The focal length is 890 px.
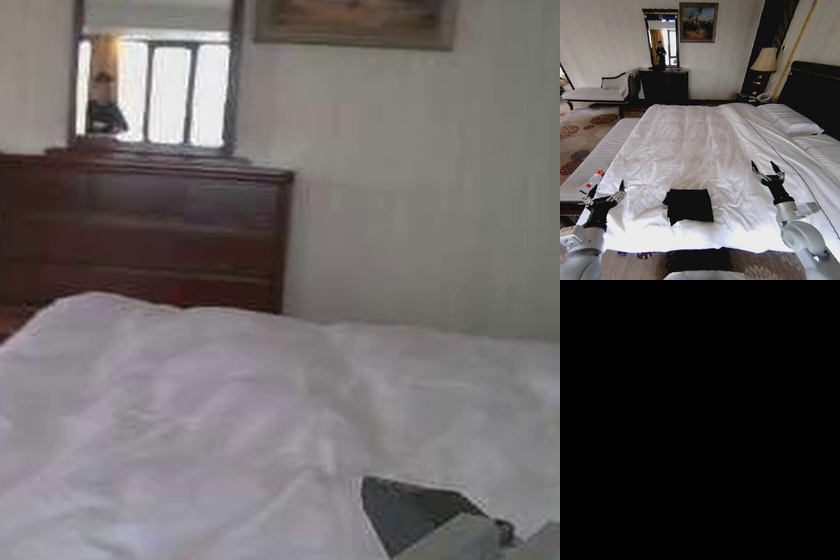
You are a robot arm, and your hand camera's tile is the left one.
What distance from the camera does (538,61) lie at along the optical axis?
3.75m

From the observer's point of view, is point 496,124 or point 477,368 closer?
point 477,368

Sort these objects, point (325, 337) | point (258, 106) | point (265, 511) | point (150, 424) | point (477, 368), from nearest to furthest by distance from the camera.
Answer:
point (265, 511) < point (150, 424) < point (477, 368) < point (325, 337) < point (258, 106)

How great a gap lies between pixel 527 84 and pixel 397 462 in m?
3.00

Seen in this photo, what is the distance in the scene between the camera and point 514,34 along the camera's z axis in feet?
12.24

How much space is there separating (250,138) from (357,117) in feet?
1.44

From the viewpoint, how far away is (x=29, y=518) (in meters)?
0.75

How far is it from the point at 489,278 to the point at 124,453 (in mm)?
3083

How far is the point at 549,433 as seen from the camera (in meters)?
1.24

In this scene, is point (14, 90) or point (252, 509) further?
point (14, 90)

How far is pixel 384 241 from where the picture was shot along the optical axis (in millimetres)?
3804

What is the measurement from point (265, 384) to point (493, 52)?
279.9 centimetres

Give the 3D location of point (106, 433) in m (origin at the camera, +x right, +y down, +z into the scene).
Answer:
(-0.203, 0.180, 1.018)

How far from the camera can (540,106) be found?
12.398ft

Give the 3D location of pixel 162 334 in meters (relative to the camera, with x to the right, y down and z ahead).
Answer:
(-0.206, 0.096, 1.533)

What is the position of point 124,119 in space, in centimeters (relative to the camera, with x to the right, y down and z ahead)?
(-64.8, -66.7, 364.1)

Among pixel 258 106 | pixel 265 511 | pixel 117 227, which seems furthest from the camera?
pixel 258 106

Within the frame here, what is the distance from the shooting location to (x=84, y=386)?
1.20 meters

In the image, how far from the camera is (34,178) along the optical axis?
3.25m

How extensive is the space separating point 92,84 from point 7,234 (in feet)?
2.51

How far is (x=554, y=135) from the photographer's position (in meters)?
3.80

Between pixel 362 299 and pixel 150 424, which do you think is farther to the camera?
pixel 362 299

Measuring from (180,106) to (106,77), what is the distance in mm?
329
